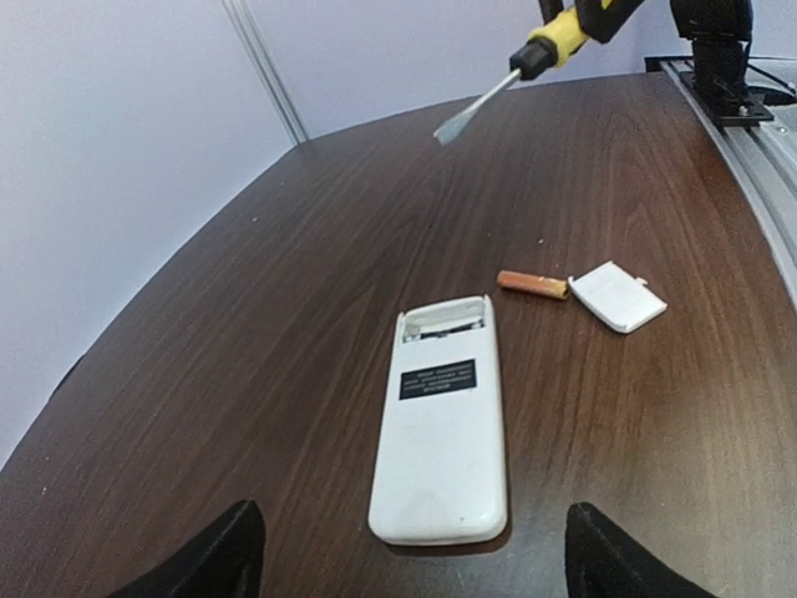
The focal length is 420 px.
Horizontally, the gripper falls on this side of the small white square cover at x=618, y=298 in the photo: left
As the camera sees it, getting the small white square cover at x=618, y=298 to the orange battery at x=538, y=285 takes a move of 40 millimeters to the left, 7 millimeters up and 22 millimeters forward.
